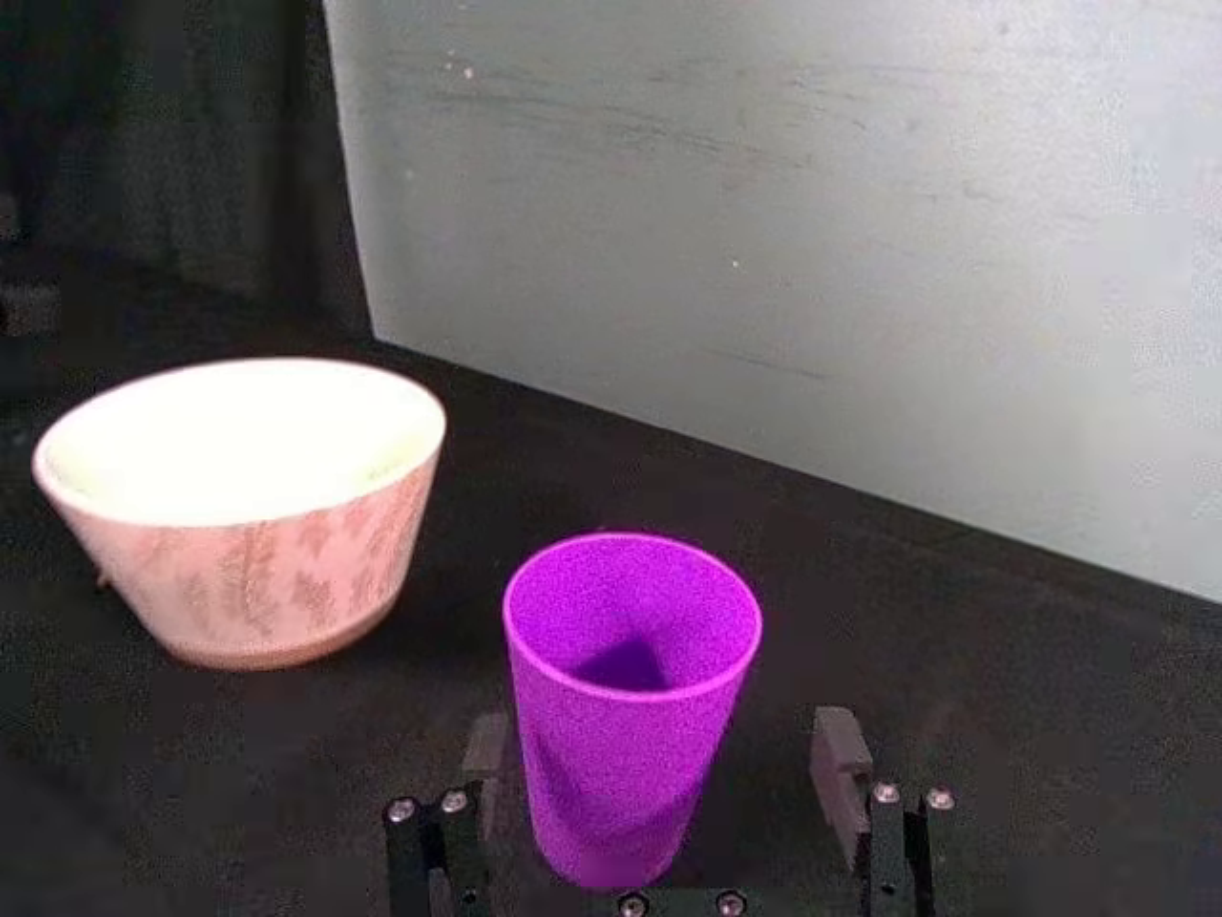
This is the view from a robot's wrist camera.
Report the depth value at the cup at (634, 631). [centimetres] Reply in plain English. In camera coordinates, the cup at (634, 631) has a depth of 22.8 centimetres.
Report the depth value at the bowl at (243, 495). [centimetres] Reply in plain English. In camera coordinates, the bowl at (243, 495) has a depth of 32.8 centimetres.
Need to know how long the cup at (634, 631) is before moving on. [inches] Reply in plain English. The maximum extent of the cup at (634, 631) is roughly 3.8 inches.
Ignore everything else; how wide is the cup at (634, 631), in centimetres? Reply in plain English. The cup at (634, 631) is approximately 5.4 centimetres in width.
